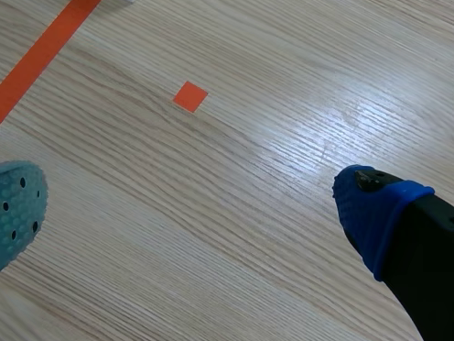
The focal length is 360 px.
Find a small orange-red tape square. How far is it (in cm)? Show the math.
Pixel: (190, 96)
Endpoints: (180, 90), (200, 103)
Span in the image = √((200 − 180)² + (103 − 90)²) = 24 px
Real span ≈ 1.9 cm
Depth = focal length × real span ÷ span in the image = 360 × 1.9 ÷ 24 = 28.5 cm
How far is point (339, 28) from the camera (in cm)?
29.9
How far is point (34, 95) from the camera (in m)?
0.268
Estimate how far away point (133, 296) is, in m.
0.235
